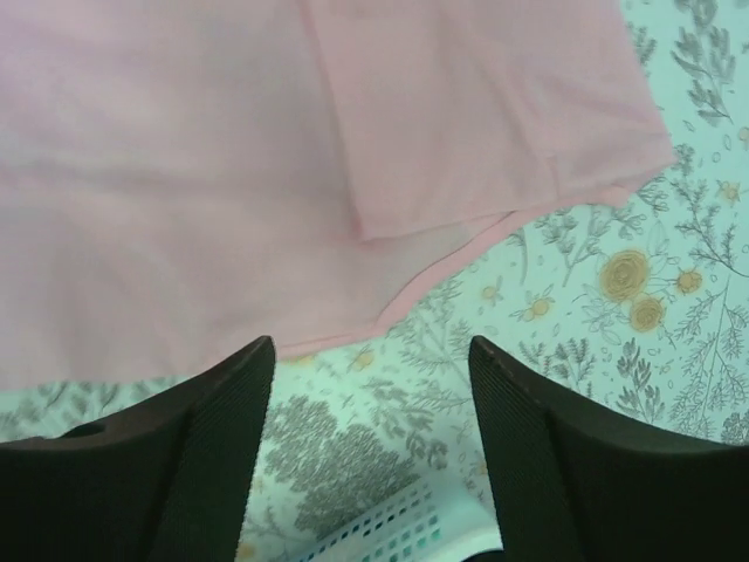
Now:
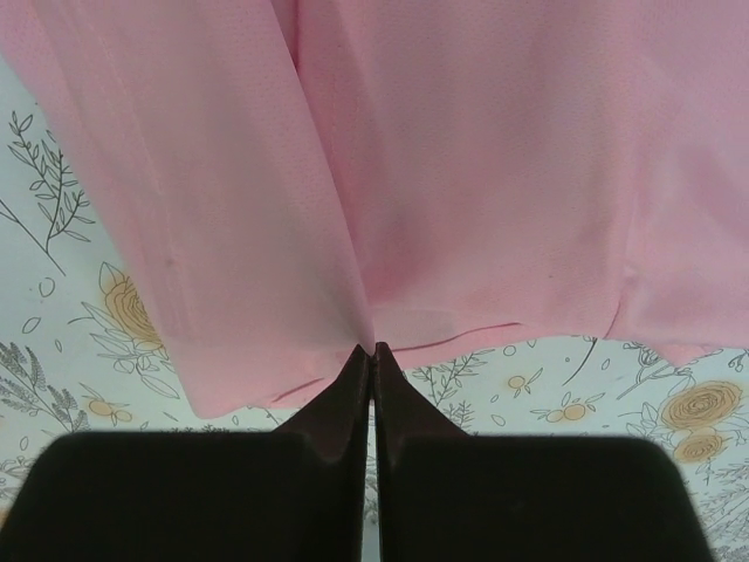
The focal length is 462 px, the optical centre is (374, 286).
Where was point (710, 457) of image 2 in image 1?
[660, 320]
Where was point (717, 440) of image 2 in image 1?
[655, 303]
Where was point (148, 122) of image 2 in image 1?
[230, 175]
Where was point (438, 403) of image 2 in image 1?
[443, 327]
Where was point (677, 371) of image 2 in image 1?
[590, 252]
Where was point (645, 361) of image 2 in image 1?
[564, 250]
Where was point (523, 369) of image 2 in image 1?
[488, 280]
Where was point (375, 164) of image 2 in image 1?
[349, 166]
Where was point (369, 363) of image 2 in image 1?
on the gripper
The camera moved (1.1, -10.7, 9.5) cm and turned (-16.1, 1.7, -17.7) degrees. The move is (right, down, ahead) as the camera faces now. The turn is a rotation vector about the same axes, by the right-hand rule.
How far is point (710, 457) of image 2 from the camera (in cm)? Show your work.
In image 1: (660, 320)
Lens distortion: small
With the camera's turn undone = (660, 320) rotated by (16.1, -1.7, 17.7) degrees = (636, 274)
Shift in y = 274 − 457 = -183 px
Pixels from centre = 274 − 286 = -12 px
Depth = (focal length × move down − pixels from centre × move ahead) ÷ shift = (462 × (-10.7) − (-12) × 9.5) ÷ (-183) = (-4943.4 − (-114)) ÷ (-183) = -4829.4 ÷ (-183) = 26.4 cm
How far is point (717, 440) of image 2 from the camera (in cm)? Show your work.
In image 1: (655, 303)
Lens distortion: small
With the camera's turn undone = (655, 303) rotated by (16.1, -1.7, 17.7) degrees = (639, 257)
Shift in y = 257 − 440 = -183 px
Pixels from centre = 257 − 286 = -29 px
Depth = (focal length × move down − pixels from centre × move ahead) ÷ shift = (462 × (-10.7) − (-29) × 9.5) ÷ (-183) = (-4943.4 − (-275.5)) ÷ (-183) = -4667.9 ÷ (-183) = 25.5 cm
